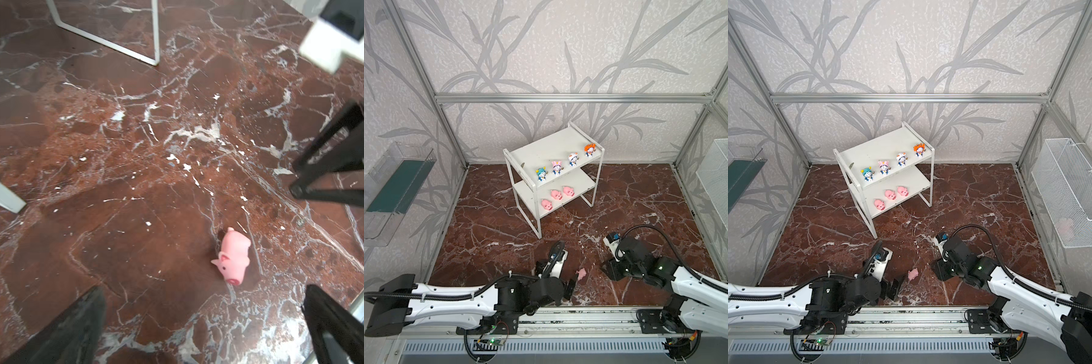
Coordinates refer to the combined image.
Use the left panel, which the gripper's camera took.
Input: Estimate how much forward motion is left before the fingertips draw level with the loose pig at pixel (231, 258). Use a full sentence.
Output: Along the gripper's pointing direction, the loose pig at pixel (231, 258) lies ahead of the fingertips by 3.1 inches.
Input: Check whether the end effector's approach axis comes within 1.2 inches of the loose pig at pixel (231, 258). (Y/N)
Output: N
